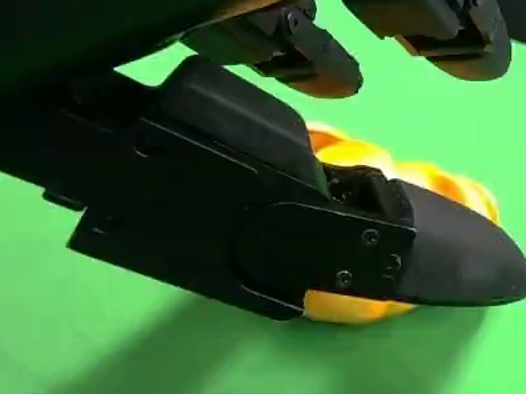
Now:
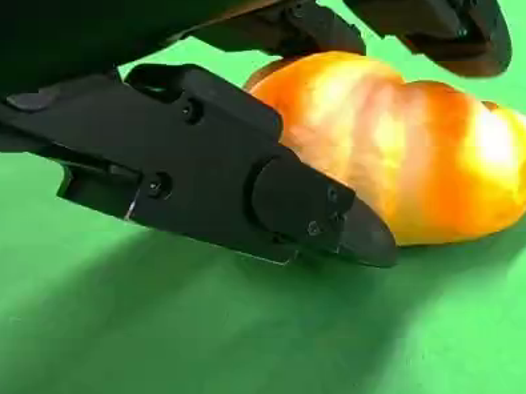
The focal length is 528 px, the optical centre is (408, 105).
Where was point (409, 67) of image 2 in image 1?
[375, 128]
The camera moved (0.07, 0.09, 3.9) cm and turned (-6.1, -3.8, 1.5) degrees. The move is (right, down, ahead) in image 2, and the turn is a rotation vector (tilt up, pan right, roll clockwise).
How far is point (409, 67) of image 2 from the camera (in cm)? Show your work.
Same point in image 1: (375, 128)
Lens distortion: small
With the camera's turn undone = (375, 128) rotated by (6.1, 3.8, -1.5) degrees = (410, 72)
Disparity in y = 72 - 67 = 5 px, too small to triangulate
Depth by eye ≈ 28.9 cm
